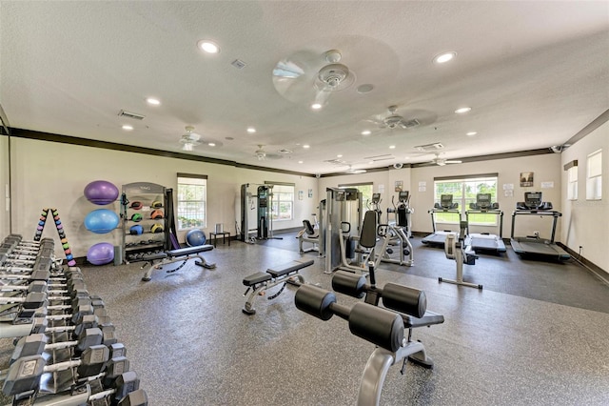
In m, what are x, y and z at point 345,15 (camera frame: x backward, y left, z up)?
(-1.77, -0.31, 1.40)

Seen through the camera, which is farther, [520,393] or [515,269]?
[515,269]

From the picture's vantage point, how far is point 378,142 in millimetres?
5695

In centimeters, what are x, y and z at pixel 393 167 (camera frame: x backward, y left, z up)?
(-937, -352, 141)

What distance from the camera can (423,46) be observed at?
2.11 meters

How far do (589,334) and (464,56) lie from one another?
3.03 metres

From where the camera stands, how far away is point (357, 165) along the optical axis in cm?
921

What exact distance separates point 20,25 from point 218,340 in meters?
3.13

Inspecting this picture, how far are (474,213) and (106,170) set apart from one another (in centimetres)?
997

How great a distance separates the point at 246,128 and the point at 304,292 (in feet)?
12.9

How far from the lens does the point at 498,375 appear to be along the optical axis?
185 cm

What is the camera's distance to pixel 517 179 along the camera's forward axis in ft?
23.3

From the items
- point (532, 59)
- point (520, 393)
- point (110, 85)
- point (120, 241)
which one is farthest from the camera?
point (120, 241)

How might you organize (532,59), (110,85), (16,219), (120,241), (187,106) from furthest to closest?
(120,241) → (16,219) → (187,106) → (110,85) → (532,59)

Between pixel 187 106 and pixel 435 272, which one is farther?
pixel 435 272

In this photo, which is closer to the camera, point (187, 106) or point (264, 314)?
point (264, 314)

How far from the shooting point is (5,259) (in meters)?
1.67

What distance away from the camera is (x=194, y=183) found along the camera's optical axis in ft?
23.9

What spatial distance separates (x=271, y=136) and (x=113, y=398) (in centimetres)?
464

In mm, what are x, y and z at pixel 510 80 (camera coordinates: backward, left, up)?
(-2730, -2377, 1411)

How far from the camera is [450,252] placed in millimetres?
4055

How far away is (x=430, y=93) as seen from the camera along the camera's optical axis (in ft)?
10.0

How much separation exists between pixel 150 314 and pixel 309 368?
2.15 metres
